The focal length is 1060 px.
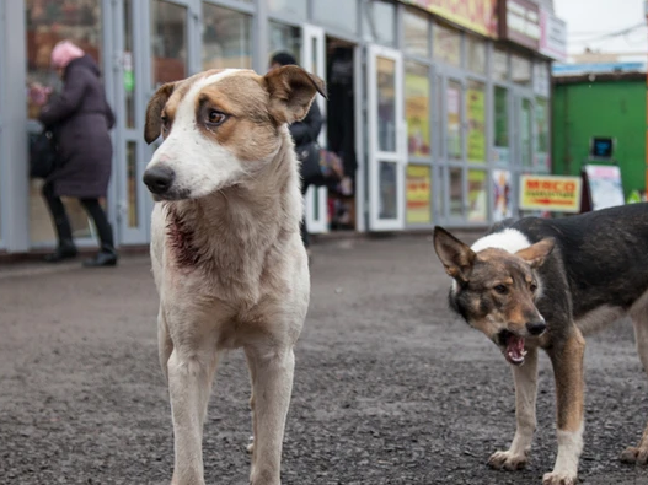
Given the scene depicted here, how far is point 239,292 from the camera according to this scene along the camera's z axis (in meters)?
2.98

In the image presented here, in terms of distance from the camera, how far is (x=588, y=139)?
88.1 feet

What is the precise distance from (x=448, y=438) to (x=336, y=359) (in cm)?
186

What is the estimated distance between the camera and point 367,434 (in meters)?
4.41

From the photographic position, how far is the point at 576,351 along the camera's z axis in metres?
4.00

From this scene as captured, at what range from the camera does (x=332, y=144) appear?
18.1 metres

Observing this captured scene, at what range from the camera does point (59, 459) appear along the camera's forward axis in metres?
3.96

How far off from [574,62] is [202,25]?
43.2 meters

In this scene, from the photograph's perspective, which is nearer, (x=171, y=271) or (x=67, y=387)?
(x=171, y=271)

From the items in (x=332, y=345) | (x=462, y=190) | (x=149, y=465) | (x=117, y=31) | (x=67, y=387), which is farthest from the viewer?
(x=462, y=190)

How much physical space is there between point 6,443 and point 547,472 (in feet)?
6.84

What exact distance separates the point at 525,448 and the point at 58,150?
25.5 feet

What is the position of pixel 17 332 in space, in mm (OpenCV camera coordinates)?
(-1952, 572, 6778)

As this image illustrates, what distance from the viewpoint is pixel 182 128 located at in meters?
2.87

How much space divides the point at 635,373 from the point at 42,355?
3.32 meters

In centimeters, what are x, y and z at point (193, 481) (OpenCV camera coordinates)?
(-36, 65, 290)

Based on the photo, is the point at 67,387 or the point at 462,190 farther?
the point at 462,190

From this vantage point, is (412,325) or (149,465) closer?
(149,465)

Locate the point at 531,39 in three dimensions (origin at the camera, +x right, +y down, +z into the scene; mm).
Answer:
(4980, -4862, 25447)

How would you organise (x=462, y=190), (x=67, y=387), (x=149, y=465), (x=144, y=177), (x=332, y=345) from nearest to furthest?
(x=144, y=177)
(x=149, y=465)
(x=67, y=387)
(x=332, y=345)
(x=462, y=190)

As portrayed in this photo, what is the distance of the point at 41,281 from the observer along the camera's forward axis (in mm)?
9374

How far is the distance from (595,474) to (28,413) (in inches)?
96.0

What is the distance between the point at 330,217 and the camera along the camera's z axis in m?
18.0
